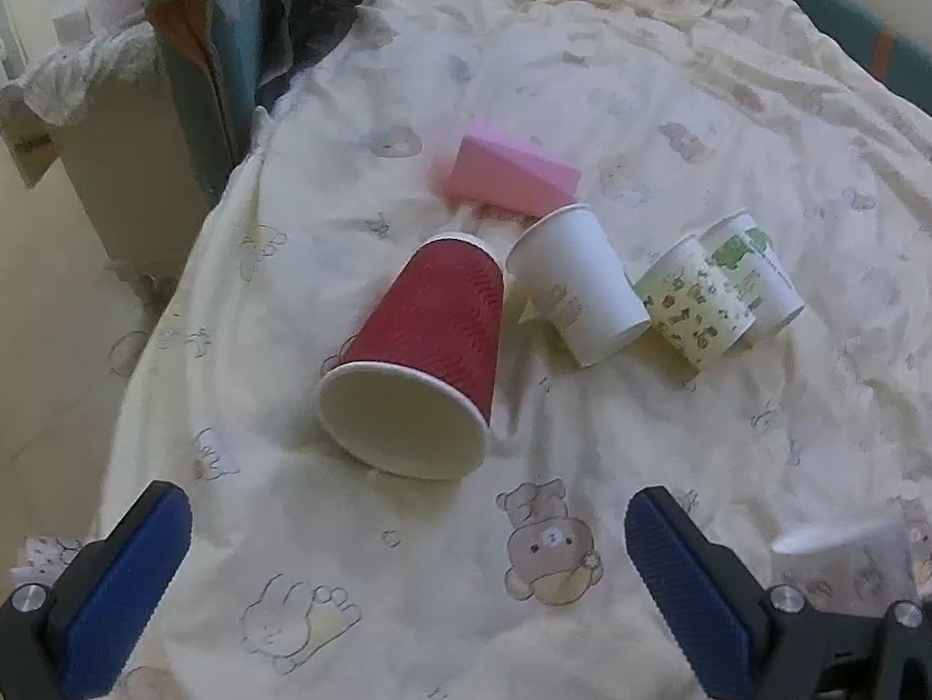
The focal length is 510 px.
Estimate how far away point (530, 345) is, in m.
0.311
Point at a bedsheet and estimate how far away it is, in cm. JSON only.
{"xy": [345, 658], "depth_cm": 19.5}
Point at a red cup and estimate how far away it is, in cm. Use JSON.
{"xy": [405, 403], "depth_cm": 22.6}
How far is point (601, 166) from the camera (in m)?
0.441
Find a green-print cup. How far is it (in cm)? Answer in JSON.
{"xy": [696, 309], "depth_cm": 27.9}
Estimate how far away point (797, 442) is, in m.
0.266
